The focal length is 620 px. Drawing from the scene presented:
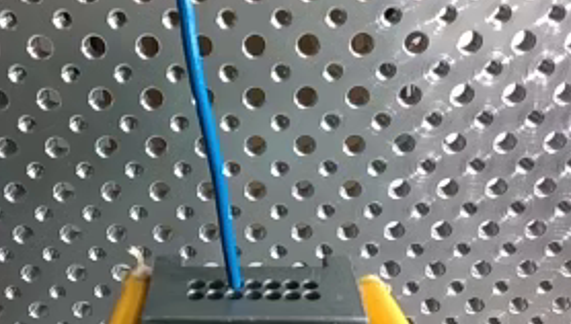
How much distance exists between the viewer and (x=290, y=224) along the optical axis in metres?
0.27

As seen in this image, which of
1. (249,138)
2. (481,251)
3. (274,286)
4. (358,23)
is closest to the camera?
(274,286)

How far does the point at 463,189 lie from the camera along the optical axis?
0.866 feet

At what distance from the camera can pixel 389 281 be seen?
28.0 centimetres

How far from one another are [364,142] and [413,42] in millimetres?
43

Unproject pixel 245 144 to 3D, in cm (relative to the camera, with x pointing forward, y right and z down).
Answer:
(25.1, -1.6, -0.7)

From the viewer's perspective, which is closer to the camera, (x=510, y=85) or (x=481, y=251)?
(x=510, y=85)

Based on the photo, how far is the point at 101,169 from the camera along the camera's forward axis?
0.821 feet

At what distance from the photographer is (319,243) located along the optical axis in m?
0.27

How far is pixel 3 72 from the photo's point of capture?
0.764 feet

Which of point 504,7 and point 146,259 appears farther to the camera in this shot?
point 146,259

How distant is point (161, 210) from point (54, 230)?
0.156 feet

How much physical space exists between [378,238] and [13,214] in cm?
15.7

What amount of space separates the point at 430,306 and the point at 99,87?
178mm

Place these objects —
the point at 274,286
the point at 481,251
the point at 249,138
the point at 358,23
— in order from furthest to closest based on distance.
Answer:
the point at 481,251
the point at 249,138
the point at 358,23
the point at 274,286

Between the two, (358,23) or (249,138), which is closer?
(358,23)

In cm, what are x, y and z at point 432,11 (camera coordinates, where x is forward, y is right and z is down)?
(23.4, 5.3, -5.5)

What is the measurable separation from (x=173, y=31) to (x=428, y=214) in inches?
5.10

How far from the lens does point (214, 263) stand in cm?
26.7

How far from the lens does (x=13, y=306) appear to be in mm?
274

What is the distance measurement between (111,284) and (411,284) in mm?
137

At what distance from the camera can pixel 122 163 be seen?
250 mm

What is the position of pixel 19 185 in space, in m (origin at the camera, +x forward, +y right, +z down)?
(0.254, -0.112, 0.010)
